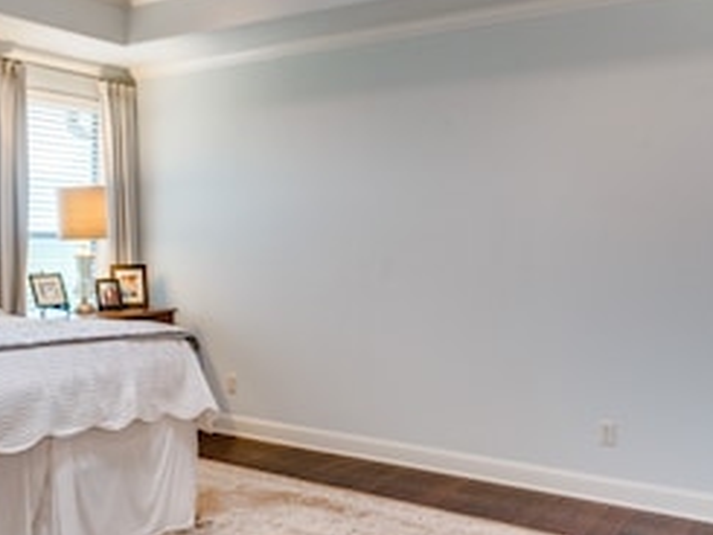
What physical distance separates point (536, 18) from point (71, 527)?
3.37m

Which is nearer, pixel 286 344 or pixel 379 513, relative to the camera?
pixel 379 513

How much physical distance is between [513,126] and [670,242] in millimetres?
981

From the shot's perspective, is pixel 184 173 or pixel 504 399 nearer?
pixel 504 399

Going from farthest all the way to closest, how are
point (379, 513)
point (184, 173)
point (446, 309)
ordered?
point (184, 173) > point (446, 309) > point (379, 513)

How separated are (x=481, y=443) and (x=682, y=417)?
1019 mm

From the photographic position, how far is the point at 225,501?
416cm

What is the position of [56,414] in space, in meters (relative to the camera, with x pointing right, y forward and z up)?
(-1.13, 3.04, -0.55)

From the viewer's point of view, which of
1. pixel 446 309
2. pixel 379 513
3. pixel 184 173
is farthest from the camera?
pixel 184 173

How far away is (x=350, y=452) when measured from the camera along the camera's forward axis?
5156 millimetres

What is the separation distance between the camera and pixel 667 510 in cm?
427

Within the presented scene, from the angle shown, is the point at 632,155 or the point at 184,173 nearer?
the point at 632,155

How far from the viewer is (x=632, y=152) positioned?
436 cm

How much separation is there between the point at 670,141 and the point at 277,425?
2.82 meters

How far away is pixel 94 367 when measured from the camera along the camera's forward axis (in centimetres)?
325

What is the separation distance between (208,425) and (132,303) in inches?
85.2

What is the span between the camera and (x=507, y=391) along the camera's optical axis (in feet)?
15.4

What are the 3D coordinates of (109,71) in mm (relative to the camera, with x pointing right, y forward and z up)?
(-1760, 5789, 1383)

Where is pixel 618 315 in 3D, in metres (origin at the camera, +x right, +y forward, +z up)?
(1.25, 4.40, -0.24)

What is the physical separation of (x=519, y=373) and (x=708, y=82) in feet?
5.47

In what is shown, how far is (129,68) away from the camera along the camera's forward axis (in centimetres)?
586

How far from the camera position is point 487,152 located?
4.72 metres

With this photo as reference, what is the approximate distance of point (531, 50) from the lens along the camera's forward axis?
459 cm
